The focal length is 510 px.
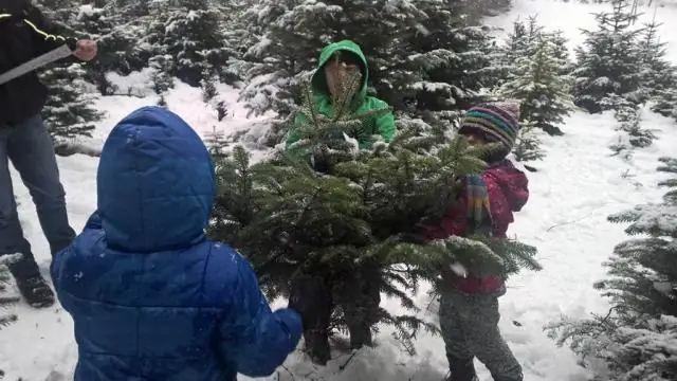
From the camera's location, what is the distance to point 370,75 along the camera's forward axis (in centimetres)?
633

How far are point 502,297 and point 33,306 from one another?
3999 mm

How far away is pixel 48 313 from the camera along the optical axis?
371 centimetres

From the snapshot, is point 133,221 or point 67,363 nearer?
point 133,221

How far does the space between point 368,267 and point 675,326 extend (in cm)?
177

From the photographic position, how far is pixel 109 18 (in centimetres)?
1195

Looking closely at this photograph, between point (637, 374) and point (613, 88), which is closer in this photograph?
point (637, 374)

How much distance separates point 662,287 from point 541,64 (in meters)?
10.5

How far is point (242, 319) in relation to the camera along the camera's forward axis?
188 centimetres

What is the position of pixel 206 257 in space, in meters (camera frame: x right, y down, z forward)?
(-0.48, 0.25, 1.87)

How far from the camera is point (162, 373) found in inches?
74.6

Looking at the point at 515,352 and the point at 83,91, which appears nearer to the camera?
the point at 515,352

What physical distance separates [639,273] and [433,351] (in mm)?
1484

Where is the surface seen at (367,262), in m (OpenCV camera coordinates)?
(0.14, 0.35, 2.46)

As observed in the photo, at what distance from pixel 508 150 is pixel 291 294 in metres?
1.51

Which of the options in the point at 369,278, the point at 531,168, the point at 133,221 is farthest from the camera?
the point at 531,168

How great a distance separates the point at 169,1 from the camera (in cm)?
1661

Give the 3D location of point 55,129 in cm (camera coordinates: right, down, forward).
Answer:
(-418, -90, 753)

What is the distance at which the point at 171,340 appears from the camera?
1850 millimetres

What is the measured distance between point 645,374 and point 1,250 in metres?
4.19

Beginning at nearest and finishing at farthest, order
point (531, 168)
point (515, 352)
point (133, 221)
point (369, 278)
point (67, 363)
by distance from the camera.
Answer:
point (133, 221), point (369, 278), point (67, 363), point (515, 352), point (531, 168)

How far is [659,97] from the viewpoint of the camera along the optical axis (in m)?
17.1

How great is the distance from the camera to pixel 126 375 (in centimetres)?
190
